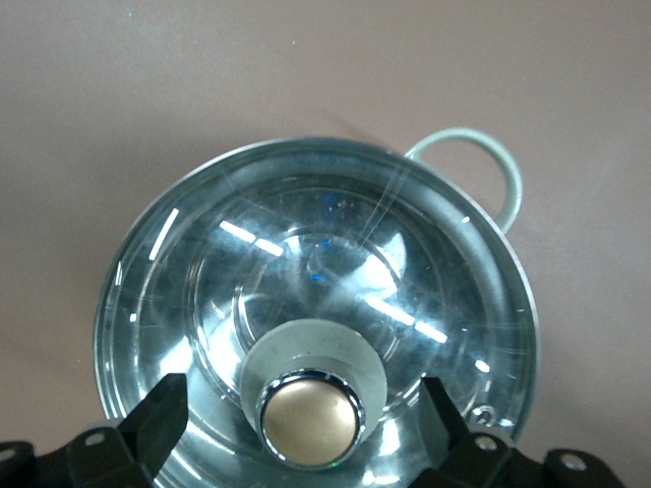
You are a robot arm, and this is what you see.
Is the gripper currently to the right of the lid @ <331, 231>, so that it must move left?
No

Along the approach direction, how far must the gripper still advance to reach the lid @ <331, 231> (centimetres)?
13.1 cm

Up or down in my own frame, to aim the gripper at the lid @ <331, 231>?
Up

